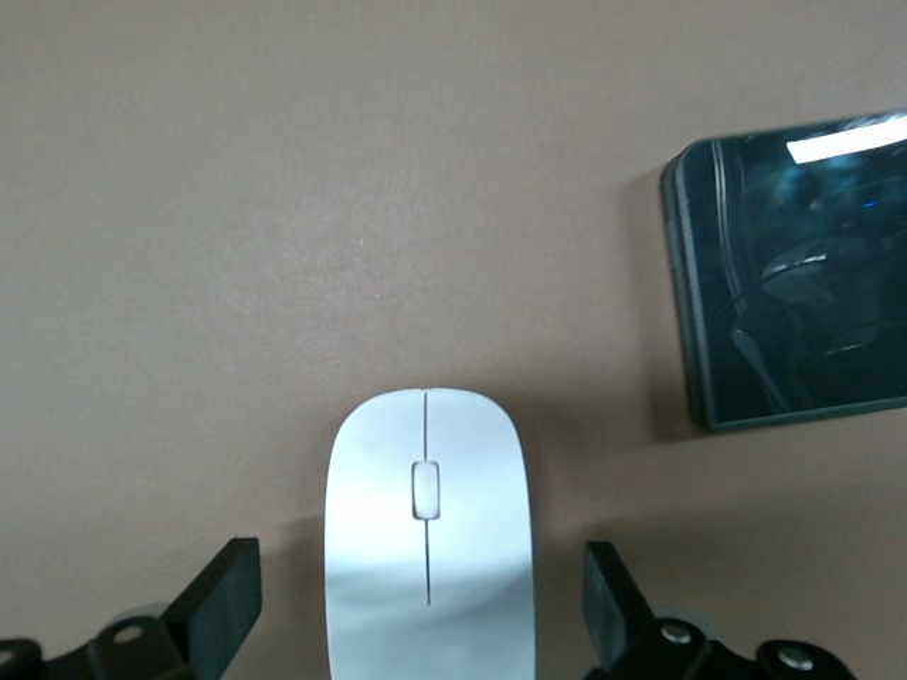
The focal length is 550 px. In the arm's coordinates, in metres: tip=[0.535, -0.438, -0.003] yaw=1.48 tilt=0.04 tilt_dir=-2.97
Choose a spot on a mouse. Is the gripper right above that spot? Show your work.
Mouse: at (430, 554)
Where the gripper would land: (423, 553)
Error right in the picture ≈ 0.004 m
Error up in the picture ≈ 0.010 m
Picture right, in the arm's axes = (cos(yaw), sin(yaw)) = (cos(1.48), sin(1.48)) = (0.091, 0.996)
Picture up, in the arm's axes = (-sin(yaw), cos(yaw)) = (-0.996, 0.091)
Move = error right × picture right + error up × picture up = 0.004 × (0.091, 0.996) + 0.010 × (-0.996, 0.091) = (-0.010, 0.005) m
Goal = tip + move = (0.535, -0.438) + (-0.010, 0.005) = (0.525, -0.433) m
Length of the move = √((-0.010)² + 0.005²) = 0.011 m
Lined up (within 0.02 m)? 0.011 < 0.02, so yes
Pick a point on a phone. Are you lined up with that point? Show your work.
Phone: at (794, 276)
Where the gripper would land: (423, 553)
Error right in the picture ≈ 0.109 m
Error up in the picture ≈ 0.081 m
Picture right, in the arm's axes = (cos(yaw), sin(yaw)) = (cos(1.48), sin(1.48)) = (0.091, 0.996)
Picture up, in the arm's axes = (-sin(yaw), cos(yaw)) = (-0.996, 0.091)
Move = error right × picture right + error up × picture up = 0.109 × (0.091, 0.996) + 0.081 × (-0.996, 0.091) = (-0.071, 0.116) m
Goal = tip + move = (0.535, -0.438) + (-0.071, 0.116) = (0.464, -0.322) m
Length of the move = √((-0.071)² + 0.116²) = 0.136 m
Lined up (within 0.02 m)? 0.136 ≥ 0.02, so no
